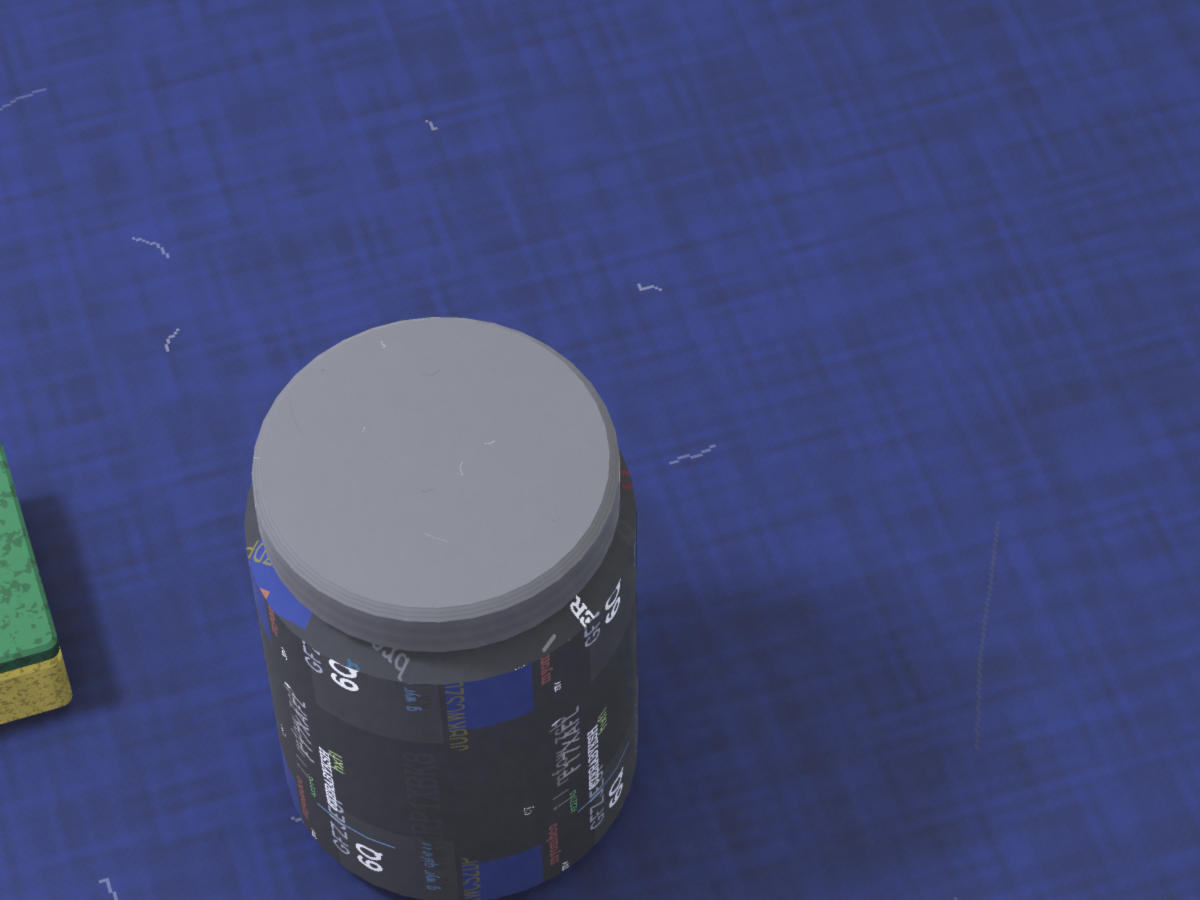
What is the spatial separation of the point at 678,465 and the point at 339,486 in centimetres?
16.1

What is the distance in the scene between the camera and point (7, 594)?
785 mm

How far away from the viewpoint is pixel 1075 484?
83.1 centimetres

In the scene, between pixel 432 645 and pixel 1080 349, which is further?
pixel 1080 349

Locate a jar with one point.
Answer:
(447,606)

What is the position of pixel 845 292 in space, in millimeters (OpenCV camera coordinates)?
(60, -38, 864)

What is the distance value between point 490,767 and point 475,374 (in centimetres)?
8.0

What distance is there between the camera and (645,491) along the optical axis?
0.832 m

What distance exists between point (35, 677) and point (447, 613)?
0.147 meters

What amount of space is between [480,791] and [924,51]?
0.892 feet

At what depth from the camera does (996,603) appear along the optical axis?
0.813 meters

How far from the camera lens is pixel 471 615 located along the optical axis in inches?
26.61

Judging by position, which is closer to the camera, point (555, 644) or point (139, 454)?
point (555, 644)

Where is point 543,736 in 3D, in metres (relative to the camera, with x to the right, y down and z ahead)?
(-0.011, 0.058, 0.717)

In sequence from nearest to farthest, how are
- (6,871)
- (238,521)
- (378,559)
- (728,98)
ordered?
(378,559) → (6,871) → (238,521) → (728,98)

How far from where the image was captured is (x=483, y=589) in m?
0.677

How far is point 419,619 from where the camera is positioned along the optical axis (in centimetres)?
67.6

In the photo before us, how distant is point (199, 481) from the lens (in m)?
0.835
